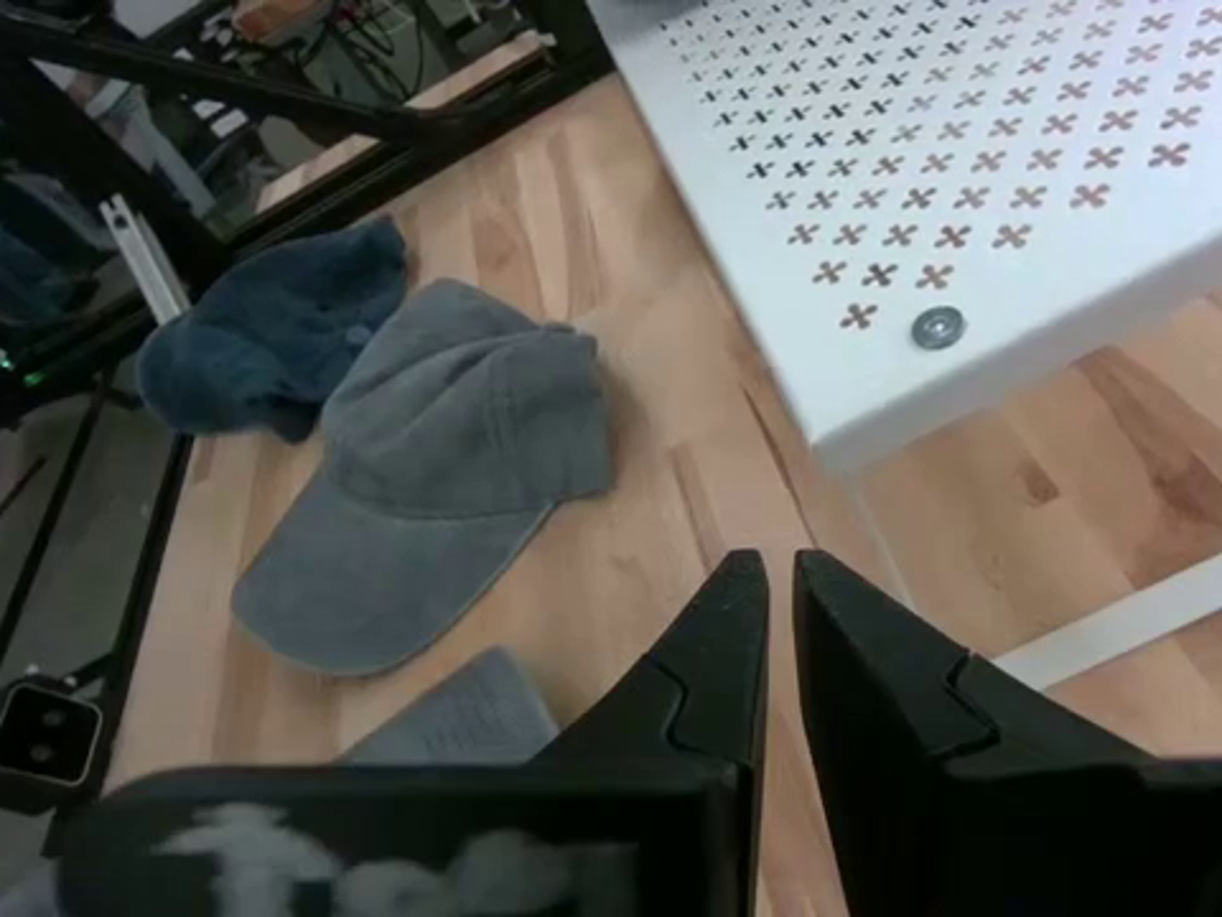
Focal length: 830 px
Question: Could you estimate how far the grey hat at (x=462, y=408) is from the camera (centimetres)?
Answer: 37.1 cm

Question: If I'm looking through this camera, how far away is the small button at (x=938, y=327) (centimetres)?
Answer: 14.3 cm

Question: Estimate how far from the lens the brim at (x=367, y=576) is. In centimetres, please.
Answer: 37.1 cm

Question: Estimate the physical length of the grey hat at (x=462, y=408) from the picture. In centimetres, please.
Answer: 19.7 cm

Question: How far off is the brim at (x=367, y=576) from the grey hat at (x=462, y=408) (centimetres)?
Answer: 8.7 cm

